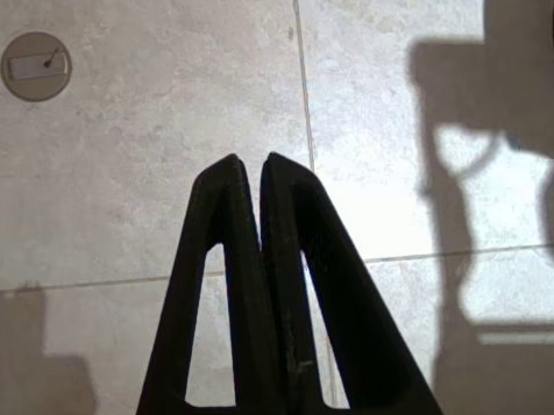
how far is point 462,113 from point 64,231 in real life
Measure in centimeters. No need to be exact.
35 cm
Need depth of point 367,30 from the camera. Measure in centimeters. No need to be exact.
67 cm
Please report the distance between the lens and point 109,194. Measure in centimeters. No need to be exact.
62 cm
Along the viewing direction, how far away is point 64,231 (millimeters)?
609 mm
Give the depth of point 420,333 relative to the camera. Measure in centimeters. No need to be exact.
65 cm
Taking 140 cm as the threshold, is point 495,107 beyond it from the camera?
no
